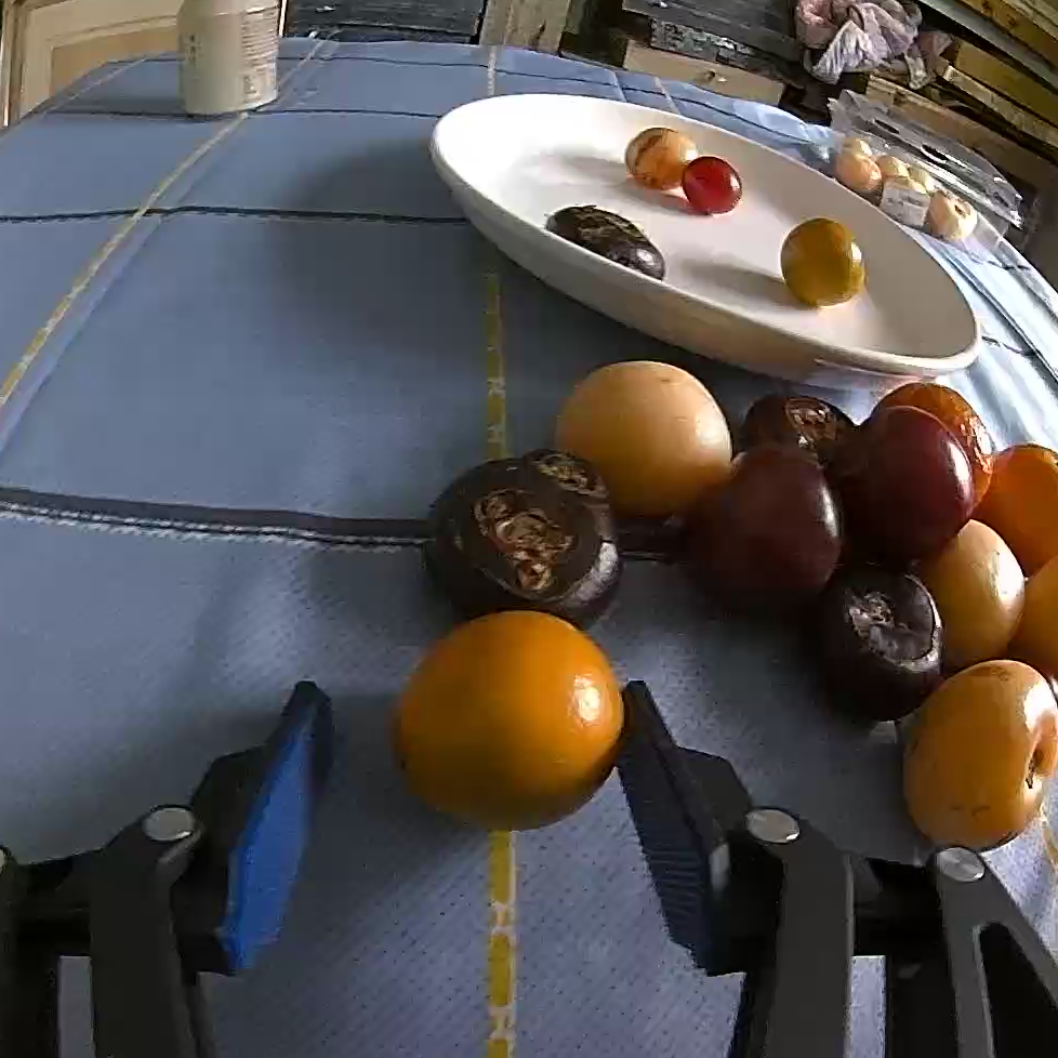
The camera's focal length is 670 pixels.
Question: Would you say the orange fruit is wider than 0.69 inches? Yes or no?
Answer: yes

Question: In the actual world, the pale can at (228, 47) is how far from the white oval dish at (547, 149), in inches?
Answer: 8.0

